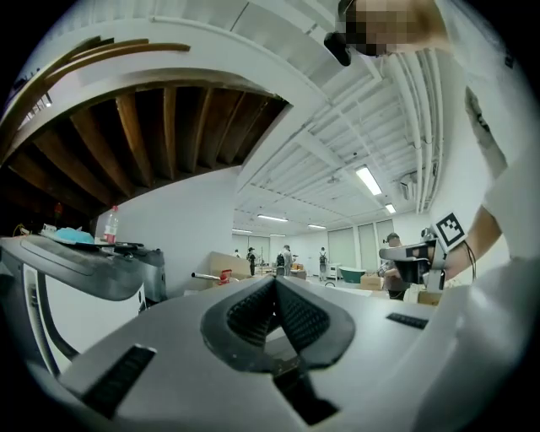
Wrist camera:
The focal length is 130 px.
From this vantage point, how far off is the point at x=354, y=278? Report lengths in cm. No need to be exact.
That's 423 centimeters.
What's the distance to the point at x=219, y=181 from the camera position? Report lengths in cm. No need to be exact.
The point at x=219, y=181 sits about 175 centimeters away.
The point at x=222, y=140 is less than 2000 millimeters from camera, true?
yes
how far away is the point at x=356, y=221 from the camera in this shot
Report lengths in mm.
4639 millimeters from the camera.
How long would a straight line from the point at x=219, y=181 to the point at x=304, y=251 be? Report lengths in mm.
Roughly 4980 millimeters.
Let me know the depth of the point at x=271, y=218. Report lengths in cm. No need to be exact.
Around 428 centimeters.
